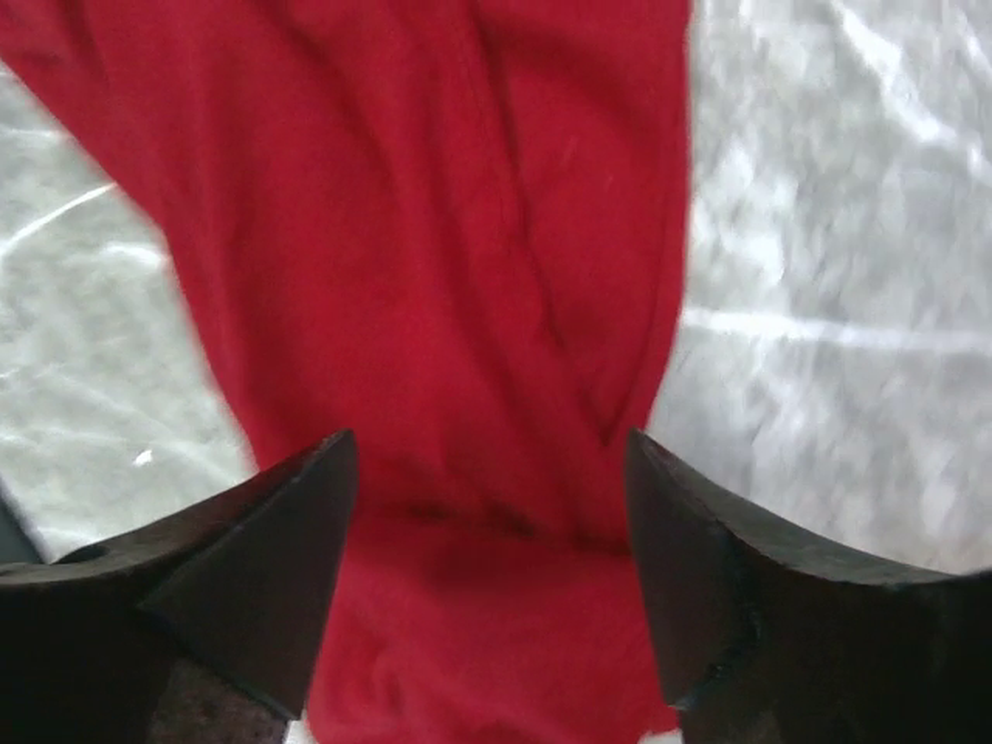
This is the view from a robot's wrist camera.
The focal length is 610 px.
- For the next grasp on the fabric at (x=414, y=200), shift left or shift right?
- Left, as far as I can tell.
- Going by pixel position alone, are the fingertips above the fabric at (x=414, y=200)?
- No.
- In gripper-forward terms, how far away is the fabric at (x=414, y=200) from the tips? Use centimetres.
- Around 7.0 cm forward.
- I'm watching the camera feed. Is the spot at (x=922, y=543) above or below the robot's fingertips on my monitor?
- In the image, the spot at (x=922, y=543) is below the robot's fingertips.
